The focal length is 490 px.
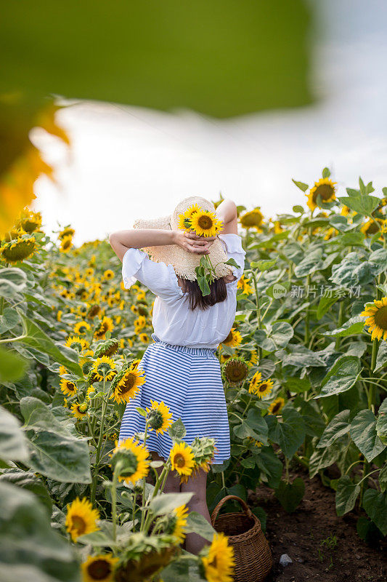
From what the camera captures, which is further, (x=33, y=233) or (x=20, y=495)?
(x=33, y=233)

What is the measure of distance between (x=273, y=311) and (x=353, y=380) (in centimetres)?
57

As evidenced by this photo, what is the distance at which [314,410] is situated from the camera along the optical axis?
209 cm

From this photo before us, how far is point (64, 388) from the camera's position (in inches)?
58.7

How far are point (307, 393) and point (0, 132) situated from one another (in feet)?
7.05

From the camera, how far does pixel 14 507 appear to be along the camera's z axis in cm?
34

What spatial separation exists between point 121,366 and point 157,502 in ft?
1.84

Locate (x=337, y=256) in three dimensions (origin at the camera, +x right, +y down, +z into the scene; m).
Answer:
(0.63, -0.15, 2.12)

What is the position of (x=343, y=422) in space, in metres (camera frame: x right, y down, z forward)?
(0.57, 0.49, 1.85)

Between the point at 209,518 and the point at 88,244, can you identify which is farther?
the point at 88,244

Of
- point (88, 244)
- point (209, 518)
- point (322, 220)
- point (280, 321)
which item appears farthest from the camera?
point (88, 244)

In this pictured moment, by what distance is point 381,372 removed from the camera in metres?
1.98

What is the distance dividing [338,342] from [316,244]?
1.65 feet

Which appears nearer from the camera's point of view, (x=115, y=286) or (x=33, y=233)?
(x=33, y=233)

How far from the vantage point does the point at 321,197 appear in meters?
2.25

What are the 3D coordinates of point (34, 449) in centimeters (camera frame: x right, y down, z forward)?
(-22, 22, 68)

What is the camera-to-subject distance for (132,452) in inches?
28.7

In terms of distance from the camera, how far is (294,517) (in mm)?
2047

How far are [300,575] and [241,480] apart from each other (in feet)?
1.21

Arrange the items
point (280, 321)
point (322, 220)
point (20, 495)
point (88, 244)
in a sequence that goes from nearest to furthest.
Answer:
point (20, 495), point (280, 321), point (322, 220), point (88, 244)

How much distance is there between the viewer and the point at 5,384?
4.40 ft

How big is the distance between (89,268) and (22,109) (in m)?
4.06

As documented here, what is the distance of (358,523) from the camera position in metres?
1.79
